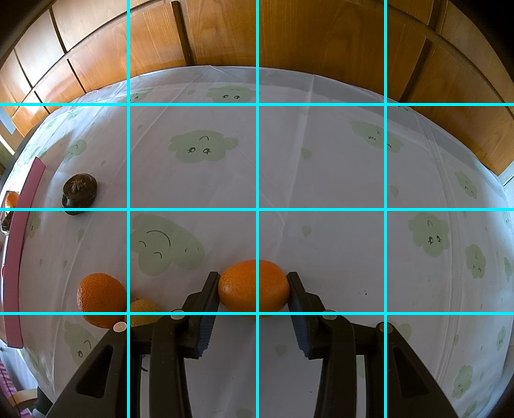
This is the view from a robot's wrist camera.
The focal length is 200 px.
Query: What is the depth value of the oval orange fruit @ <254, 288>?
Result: About 9.5 centimetres.
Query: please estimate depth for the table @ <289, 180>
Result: About 15.2 centimetres.
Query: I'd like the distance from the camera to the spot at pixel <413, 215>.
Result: About 13.8 centimetres.
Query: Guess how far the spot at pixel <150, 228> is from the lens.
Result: About 13.8 centimetres.
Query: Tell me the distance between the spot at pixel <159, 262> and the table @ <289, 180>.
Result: About 11.6 centimetres.
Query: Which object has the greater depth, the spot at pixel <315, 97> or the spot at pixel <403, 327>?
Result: The spot at pixel <315, 97>.
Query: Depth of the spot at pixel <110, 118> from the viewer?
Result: About 20.3 centimetres.
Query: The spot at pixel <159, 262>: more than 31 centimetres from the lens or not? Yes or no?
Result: No.
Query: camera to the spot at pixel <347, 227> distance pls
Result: About 13.6 centimetres.
